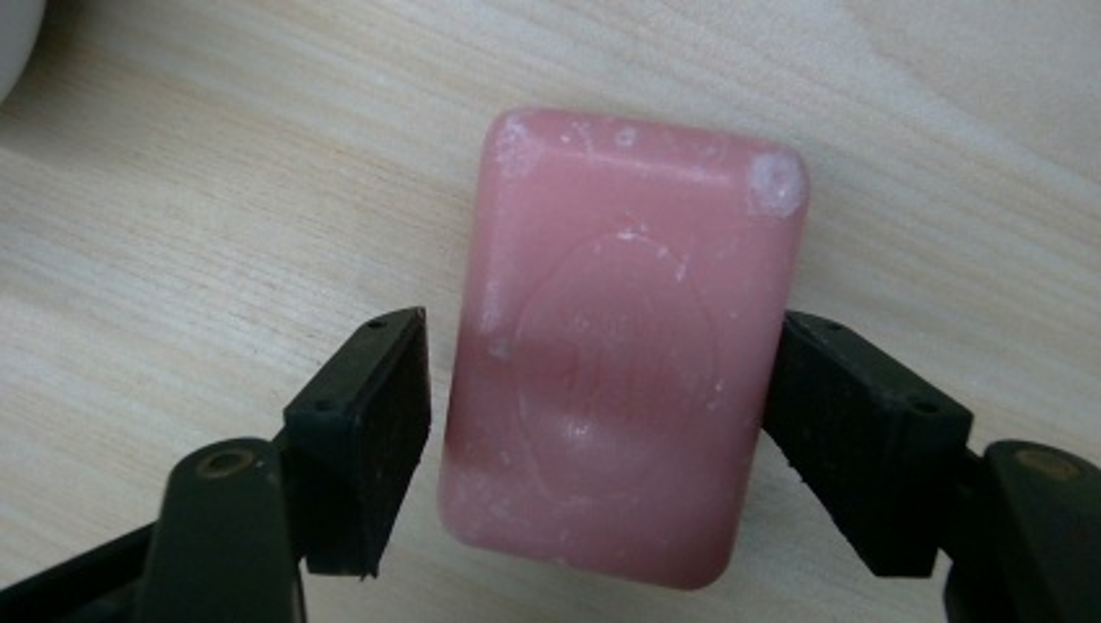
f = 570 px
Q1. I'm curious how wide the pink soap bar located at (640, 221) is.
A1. Around 4.4 cm across.

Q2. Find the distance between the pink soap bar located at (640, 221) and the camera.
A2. That's 7.6 cm.

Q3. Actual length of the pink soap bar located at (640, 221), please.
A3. That's around 6.4 cm.

